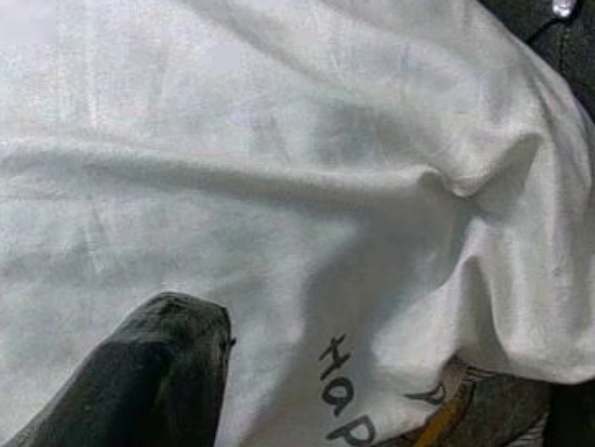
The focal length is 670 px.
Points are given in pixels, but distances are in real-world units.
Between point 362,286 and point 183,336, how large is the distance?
7.41 inches

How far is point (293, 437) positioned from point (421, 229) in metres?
0.099

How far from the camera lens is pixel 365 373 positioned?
279 mm

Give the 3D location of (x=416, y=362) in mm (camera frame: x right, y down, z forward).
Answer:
(51, 59, 277)

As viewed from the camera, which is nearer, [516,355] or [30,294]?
[30,294]

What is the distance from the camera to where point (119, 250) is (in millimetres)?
243

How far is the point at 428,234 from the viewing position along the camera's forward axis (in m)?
0.266

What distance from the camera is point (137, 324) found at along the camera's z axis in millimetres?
85

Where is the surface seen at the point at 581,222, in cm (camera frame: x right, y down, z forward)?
(11.3, -0.1, 25.6)

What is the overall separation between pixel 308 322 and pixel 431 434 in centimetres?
10.5

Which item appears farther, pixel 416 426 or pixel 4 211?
pixel 416 426

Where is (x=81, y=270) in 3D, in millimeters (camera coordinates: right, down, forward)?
(-74, 17, 241)

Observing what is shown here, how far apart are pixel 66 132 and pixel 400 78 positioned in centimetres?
12.5

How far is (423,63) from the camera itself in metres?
0.268

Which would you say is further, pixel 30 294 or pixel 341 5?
pixel 341 5

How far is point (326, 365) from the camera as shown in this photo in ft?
0.890

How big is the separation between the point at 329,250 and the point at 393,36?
0.301ft

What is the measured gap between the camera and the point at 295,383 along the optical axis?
0.261 m

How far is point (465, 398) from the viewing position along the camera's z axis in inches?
12.38

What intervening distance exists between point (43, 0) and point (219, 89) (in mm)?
93

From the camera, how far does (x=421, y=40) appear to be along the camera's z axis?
276 millimetres
